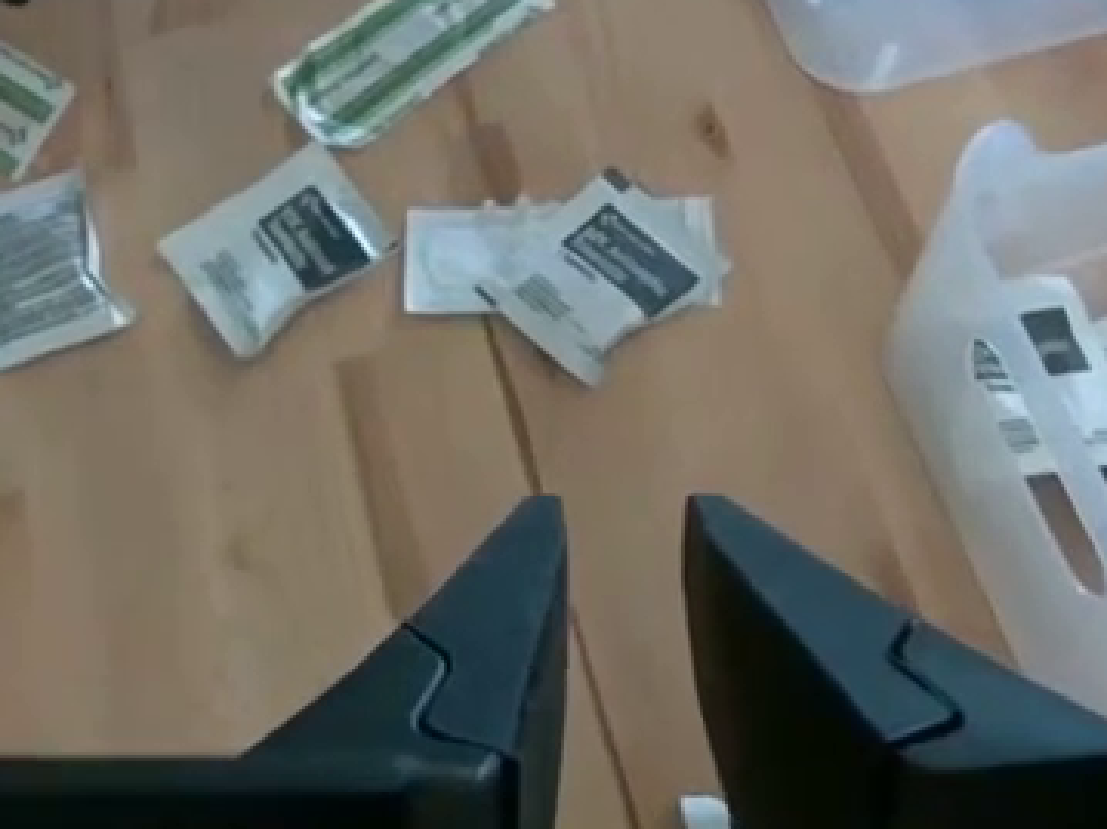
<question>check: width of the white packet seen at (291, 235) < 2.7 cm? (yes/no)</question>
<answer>No</answer>
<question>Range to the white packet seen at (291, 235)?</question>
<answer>294 mm</answer>
